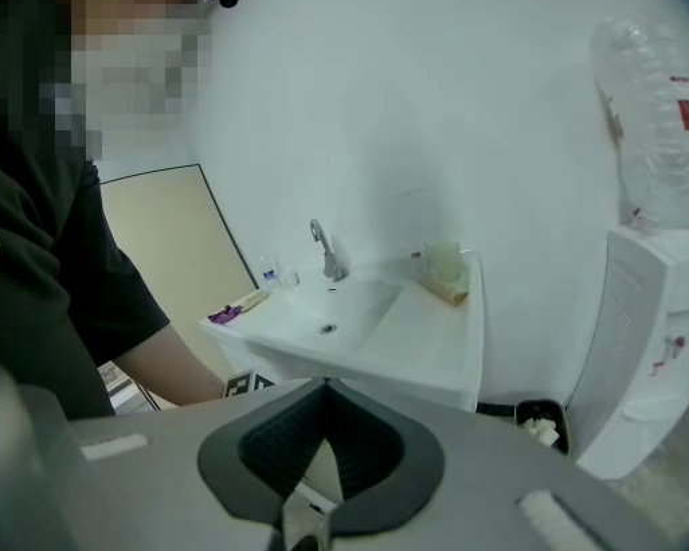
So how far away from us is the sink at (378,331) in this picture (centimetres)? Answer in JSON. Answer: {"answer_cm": 43.4}
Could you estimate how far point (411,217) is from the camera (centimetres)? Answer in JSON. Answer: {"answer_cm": 65.1}
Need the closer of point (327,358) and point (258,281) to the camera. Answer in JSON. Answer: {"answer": "point (327,358)"}
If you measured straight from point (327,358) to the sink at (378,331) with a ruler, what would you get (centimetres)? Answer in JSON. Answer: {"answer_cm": 13.9}
